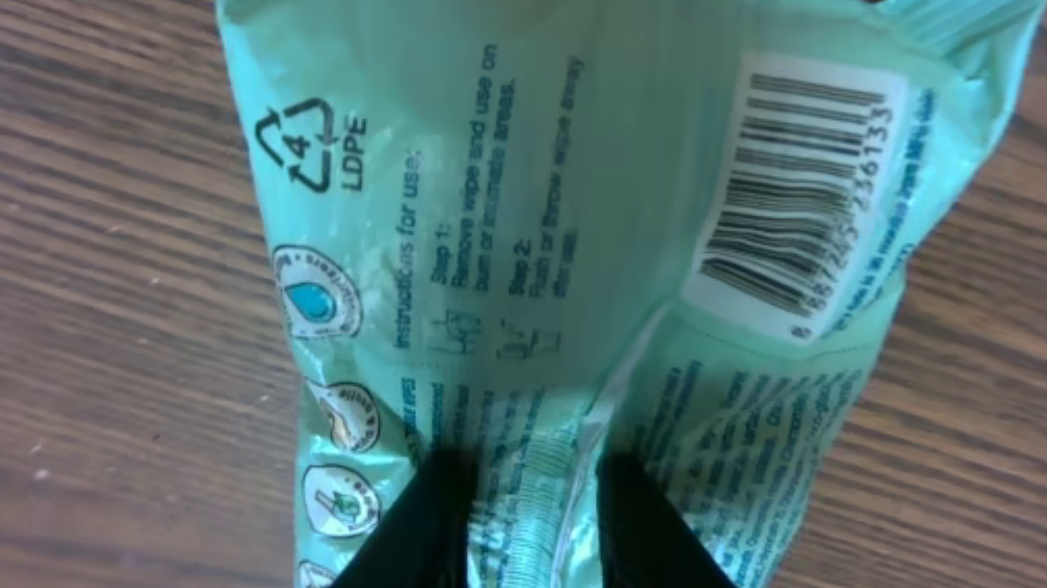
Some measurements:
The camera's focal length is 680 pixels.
Q: How much jaw opening does the white barcode label require?
A: 1.9 centimetres
Q: What's the real length of the white barcode label, longest dimension?
A: 3.3 centimetres
Q: depth of the teal packet
A: 7.5 centimetres
